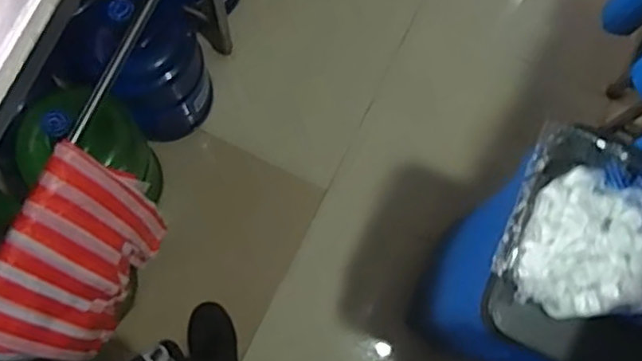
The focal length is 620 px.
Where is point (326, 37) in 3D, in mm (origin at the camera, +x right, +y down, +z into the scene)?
(15, -422, 1843)

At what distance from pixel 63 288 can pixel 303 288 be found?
0.72 meters

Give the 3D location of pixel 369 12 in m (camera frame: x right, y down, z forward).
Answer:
(0.141, -0.495, 1.849)

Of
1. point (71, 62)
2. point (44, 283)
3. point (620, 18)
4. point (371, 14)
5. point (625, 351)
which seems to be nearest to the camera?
point (625, 351)

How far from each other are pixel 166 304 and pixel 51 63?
660 millimetres

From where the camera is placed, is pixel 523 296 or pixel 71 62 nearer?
pixel 523 296

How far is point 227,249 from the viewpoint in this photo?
1667 mm

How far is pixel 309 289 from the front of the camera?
167.1 cm

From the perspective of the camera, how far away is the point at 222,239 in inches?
66.06

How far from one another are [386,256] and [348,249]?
109 millimetres

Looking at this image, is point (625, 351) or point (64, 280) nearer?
point (625, 351)

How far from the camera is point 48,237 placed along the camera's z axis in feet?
3.52

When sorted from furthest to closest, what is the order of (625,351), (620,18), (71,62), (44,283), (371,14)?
(371,14) → (620,18) → (71,62) → (44,283) → (625,351)

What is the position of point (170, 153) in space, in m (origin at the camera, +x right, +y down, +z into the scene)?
(-0.421, -0.075, 1.725)

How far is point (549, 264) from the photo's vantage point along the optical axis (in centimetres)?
80.4

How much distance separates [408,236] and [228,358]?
1.879ft

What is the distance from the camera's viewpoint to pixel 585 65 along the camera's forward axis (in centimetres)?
181.8

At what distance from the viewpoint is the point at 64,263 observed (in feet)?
3.60

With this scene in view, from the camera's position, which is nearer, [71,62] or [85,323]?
[85,323]

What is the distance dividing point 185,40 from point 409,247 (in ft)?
2.52

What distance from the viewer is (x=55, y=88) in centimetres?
137.9

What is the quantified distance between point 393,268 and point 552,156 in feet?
2.65

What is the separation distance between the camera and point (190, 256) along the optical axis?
1.66m
